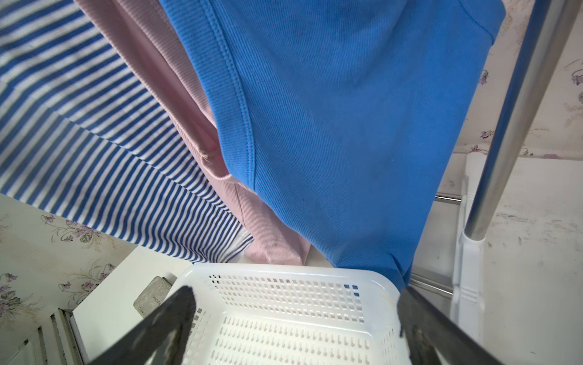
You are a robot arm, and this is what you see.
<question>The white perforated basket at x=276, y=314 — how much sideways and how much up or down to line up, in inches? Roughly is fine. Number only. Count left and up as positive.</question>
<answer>(+1, -10)</answer>
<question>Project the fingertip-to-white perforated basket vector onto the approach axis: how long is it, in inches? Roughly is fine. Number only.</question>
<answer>6</answer>
